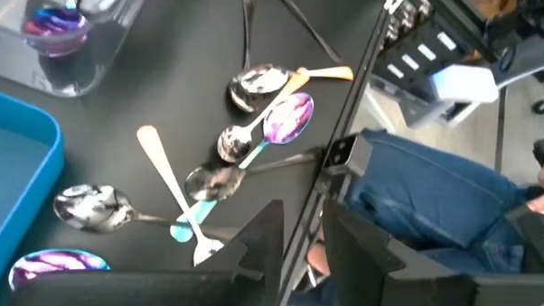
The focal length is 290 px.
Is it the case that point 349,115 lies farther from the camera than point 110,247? yes
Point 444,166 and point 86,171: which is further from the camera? point 444,166
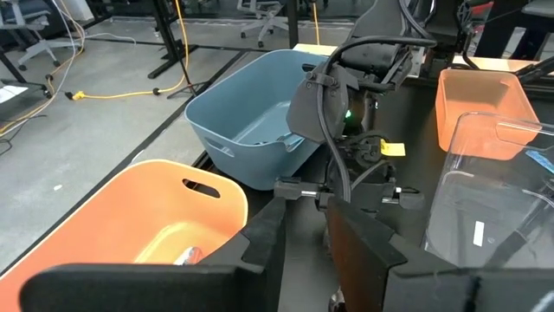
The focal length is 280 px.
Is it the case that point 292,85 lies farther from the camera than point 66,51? no
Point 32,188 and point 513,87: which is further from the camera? point 32,188
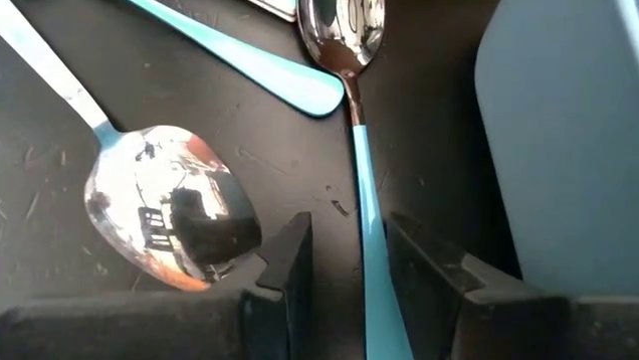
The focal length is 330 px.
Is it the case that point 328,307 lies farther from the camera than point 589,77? yes
